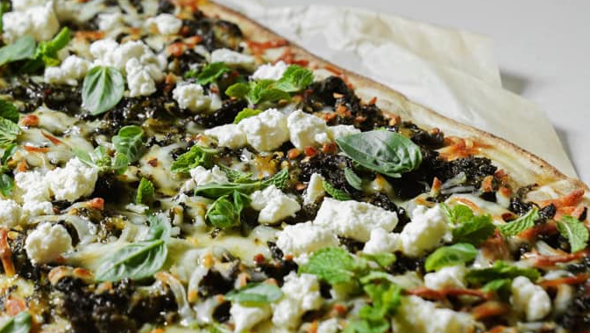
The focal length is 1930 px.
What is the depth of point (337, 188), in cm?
65.1
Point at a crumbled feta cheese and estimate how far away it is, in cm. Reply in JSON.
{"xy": [432, 325], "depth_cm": 58.7}
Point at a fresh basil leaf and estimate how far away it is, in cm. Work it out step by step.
Location: (381, 151)
Edge pixels: (336, 141), (422, 160)
Apparent size = √((422 − 336)² + (160 − 141)²) = 88 px
True size ≈ 3.0 cm
Depth = focal length × true size / apparent size = 1930 × 3.0 / 88 = 65.8 cm
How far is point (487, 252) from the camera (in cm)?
61.8
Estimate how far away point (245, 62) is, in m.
0.73
